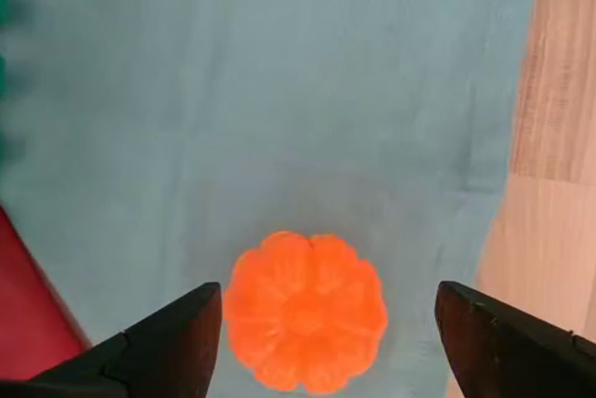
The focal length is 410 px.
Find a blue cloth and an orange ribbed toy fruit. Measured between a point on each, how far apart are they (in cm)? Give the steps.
Blue cloth: pixel (291, 125), depth ~ 14.6 cm
Orange ribbed toy fruit: pixel (306, 313), depth ~ 11.7 cm
Difference across the image ~ 6.2 cm
Depth difference = 14.6 - 11.7 = 2.9 cm
Straight-line distance = sqrt(difference across the image**2 + depth difference**2) = sqrt(6.2**2 + 2.9**2) = 6.8 cm
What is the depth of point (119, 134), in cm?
15.0
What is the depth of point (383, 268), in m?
0.15
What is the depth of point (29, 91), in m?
0.15
